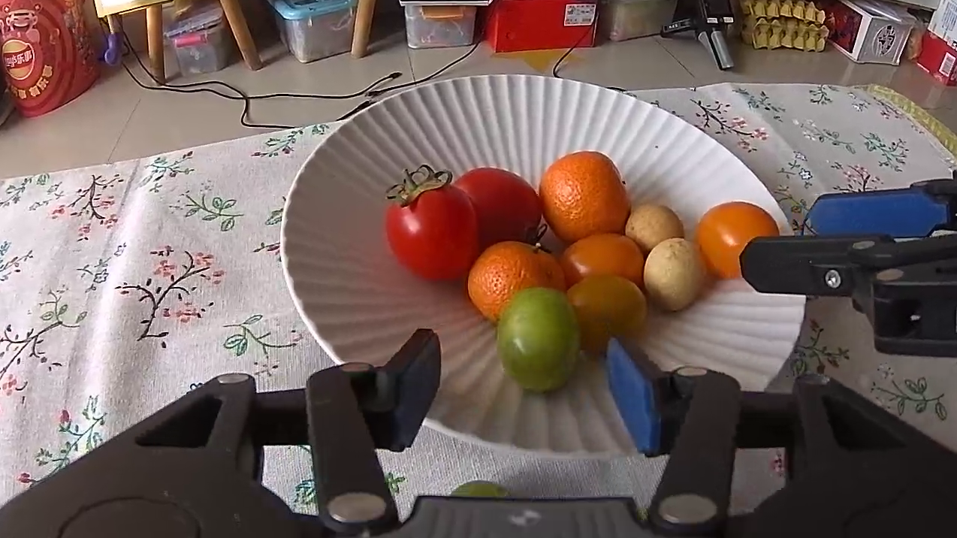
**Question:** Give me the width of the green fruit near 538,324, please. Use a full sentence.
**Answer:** The green fruit near 538,324 has a width of 25 mm.

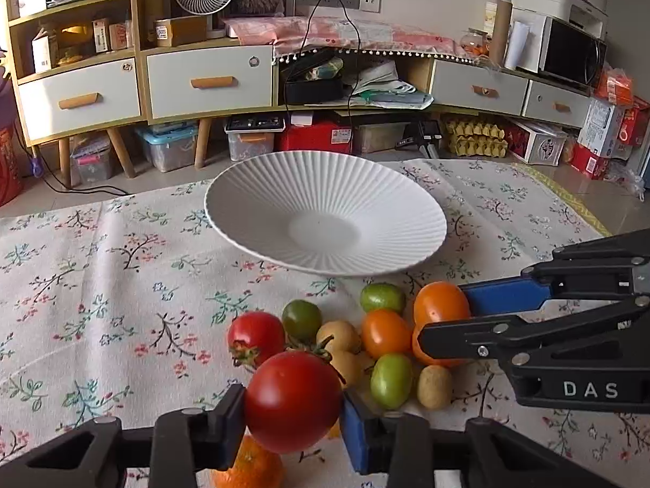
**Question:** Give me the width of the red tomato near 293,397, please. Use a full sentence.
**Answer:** The red tomato near 293,397 has a width of 32 mm.

